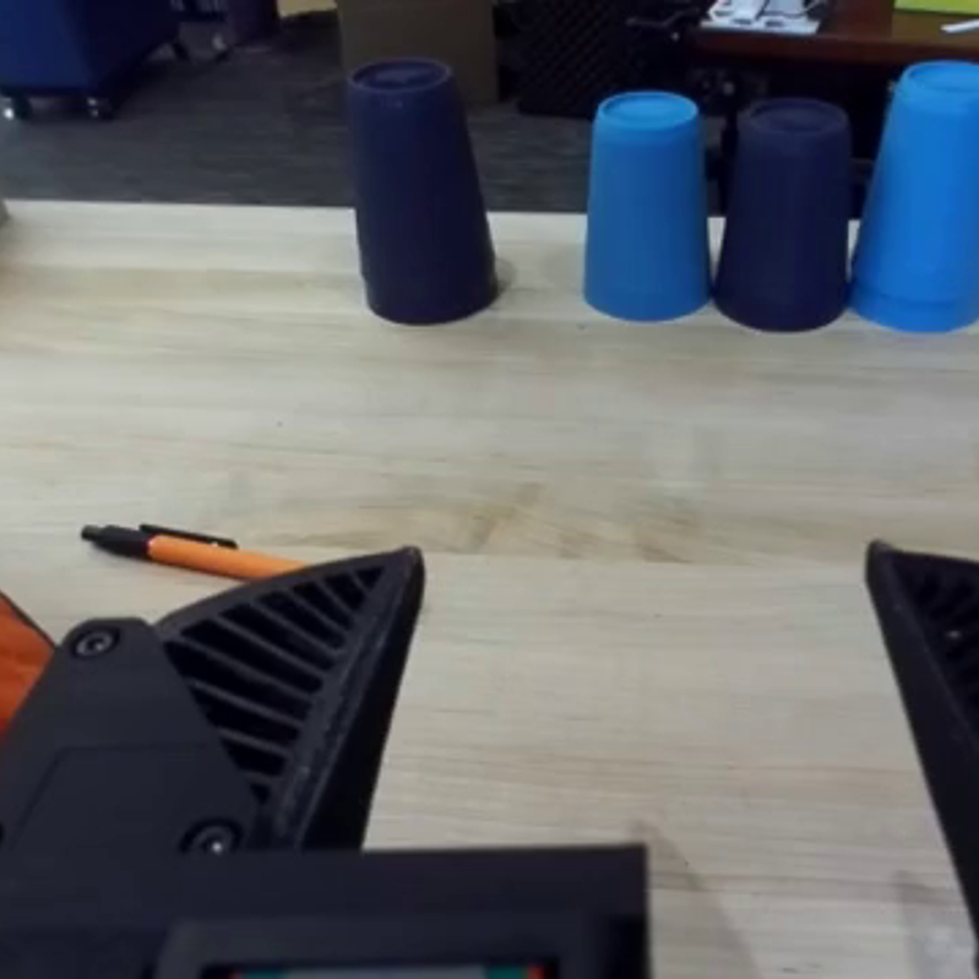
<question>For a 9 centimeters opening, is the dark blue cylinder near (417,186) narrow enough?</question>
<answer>Yes.</answer>
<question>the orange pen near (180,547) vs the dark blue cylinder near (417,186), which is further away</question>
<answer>dark blue cylinder</answer>
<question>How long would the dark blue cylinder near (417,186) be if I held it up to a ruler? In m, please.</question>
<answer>0.131</answer>
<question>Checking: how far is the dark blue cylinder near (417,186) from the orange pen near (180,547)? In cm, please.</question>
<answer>21.3</answer>
